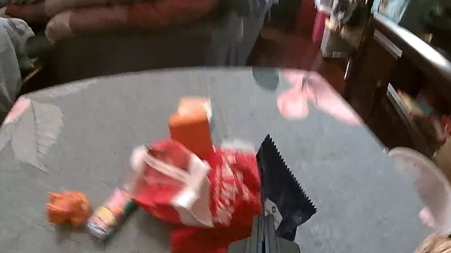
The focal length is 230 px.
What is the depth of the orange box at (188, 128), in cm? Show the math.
Physical span ≈ 3.6 cm
Edge pixels: (168, 129), (210, 128)
Span in the image = √((210 − 168)² + (129 − 128)²) = 42 px
Distance = focal length × physical span ÷ span in the image = 230 × 3.6 ÷ 42 = 19.7 cm
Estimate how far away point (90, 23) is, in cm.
40.0
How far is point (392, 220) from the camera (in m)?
0.213
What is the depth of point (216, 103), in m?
0.289
